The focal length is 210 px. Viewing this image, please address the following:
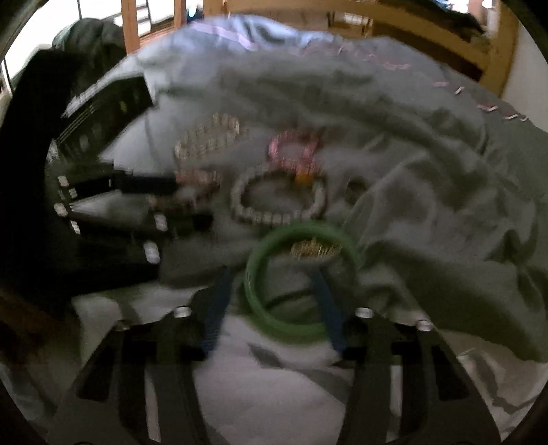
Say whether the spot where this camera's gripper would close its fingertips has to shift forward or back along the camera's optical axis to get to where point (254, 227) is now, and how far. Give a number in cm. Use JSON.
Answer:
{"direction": "forward", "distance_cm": 2.2}

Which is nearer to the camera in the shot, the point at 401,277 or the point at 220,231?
the point at 401,277

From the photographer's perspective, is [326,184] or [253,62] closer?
[326,184]

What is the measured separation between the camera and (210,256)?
14.0 centimetres

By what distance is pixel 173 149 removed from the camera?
0.649ft

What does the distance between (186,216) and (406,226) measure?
144mm

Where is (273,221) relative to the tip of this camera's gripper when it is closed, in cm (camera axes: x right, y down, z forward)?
(-0.2, -3.6, 2.1)

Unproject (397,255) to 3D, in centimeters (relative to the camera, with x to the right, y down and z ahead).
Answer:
(7.3, 2.0, 10.9)

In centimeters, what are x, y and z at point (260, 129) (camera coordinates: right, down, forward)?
(-1.5, -9.6, 20.6)

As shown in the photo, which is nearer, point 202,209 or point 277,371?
point 277,371

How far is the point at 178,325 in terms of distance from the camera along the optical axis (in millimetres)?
68

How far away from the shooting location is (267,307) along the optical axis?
0.390 feet

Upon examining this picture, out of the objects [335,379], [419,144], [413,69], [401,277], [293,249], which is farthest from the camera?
[413,69]

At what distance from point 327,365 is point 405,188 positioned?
12.4 cm

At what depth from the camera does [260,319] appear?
4.46 inches

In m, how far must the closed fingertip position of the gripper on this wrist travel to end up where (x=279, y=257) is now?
0.015

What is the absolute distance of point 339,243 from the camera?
135 millimetres

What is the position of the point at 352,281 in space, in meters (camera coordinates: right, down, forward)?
(0.047, 0.036, 0.119)

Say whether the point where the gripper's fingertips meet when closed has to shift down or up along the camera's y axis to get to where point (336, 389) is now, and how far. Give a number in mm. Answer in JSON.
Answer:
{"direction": "down", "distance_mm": 37}

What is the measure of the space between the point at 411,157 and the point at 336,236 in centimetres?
9.8

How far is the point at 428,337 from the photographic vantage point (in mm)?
58

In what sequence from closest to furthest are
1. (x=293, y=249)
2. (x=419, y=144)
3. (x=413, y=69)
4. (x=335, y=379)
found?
(x=335, y=379)
(x=293, y=249)
(x=419, y=144)
(x=413, y=69)

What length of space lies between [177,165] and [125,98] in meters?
0.192

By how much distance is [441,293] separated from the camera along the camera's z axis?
3.62 inches

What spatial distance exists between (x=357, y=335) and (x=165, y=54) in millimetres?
527

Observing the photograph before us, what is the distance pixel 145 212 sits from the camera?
0.515 feet

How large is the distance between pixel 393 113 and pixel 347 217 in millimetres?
132
